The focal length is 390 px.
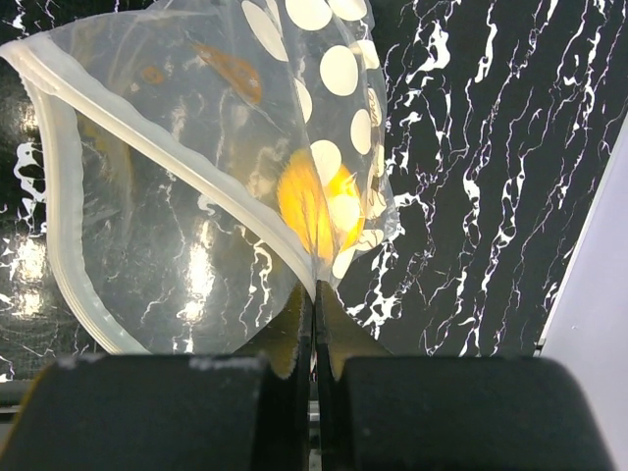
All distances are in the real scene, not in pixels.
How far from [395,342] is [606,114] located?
0.347 meters

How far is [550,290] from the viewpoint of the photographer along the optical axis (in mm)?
480

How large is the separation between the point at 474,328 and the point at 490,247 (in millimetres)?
102

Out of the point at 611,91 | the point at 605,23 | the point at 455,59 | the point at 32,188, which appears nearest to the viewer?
the point at 32,188

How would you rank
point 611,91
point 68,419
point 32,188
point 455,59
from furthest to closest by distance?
1. point 611,91
2. point 455,59
3. point 32,188
4. point 68,419

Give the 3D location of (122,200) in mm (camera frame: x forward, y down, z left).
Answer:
(302, -31, 155)

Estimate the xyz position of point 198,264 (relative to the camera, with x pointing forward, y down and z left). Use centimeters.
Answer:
(33.9, 2.2, 10.5)

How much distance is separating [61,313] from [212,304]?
122 mm

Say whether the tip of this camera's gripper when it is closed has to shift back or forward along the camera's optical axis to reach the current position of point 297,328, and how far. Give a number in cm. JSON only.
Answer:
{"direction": "back", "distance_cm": 5.3}

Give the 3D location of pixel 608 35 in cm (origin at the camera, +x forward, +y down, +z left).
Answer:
(39.3, -21.1, -30.1)

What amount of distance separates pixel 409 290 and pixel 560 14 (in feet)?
1.019

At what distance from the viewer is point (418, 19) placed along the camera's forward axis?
33.1 centimetres

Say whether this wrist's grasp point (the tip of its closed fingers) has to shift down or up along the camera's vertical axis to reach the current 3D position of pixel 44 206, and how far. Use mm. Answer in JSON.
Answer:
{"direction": "up", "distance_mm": 45}

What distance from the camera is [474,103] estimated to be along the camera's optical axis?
1.218ft

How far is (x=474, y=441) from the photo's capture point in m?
0.030

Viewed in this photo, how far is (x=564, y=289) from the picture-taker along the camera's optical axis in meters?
0.488

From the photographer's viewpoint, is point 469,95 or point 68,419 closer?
point 68,419

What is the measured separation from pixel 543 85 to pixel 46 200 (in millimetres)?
465

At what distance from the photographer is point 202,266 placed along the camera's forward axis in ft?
1.118

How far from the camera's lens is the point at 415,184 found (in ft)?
1.242

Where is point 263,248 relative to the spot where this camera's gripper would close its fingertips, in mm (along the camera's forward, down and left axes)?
(203, -11, 48)

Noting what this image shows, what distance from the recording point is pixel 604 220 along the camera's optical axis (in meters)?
0.471

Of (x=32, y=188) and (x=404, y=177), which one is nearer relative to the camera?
(x=32, y=188)

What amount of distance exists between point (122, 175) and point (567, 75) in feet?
1.437

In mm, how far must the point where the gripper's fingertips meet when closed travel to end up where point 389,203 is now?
243

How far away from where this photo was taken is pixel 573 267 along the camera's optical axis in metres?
0.480

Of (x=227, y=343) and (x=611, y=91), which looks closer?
(x=227, y=343)
